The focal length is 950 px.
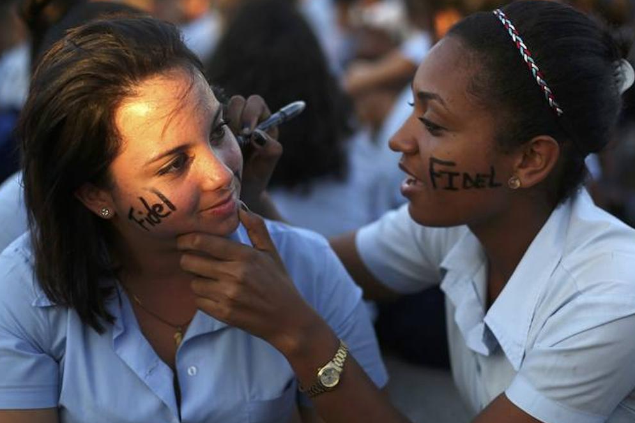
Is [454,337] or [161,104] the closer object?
[161,104]

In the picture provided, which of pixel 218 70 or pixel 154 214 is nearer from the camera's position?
pixel 154 214

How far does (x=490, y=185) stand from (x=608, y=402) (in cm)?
53

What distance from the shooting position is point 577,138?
207 cm

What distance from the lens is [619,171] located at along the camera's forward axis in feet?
21.8

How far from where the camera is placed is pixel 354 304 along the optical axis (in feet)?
7.07

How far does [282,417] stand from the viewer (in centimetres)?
211

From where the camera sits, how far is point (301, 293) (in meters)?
2.10

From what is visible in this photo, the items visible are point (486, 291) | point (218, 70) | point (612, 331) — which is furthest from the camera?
point (218, 70)

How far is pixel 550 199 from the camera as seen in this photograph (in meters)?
2.15

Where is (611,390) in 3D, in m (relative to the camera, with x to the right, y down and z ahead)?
(0.58, 0.35, 1.86)

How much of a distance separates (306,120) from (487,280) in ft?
4.45

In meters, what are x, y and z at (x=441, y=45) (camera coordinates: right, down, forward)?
(0.28, -0.37, 2.11)

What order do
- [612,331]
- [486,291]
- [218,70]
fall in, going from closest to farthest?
[612,331] < [486,291] < [218,70]

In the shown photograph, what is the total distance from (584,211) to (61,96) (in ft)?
3.78

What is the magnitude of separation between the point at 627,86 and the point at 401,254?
0.76 meters

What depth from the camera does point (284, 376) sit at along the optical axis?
2049 mm

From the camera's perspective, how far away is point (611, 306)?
1839 millimetres

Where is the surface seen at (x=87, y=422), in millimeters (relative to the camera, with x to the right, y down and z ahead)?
(-472, 434, 1958)

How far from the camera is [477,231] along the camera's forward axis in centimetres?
220

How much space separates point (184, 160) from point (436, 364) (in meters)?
1.96

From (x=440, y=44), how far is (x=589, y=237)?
0.54 metres

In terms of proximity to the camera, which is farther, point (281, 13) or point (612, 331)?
point (281, 13)
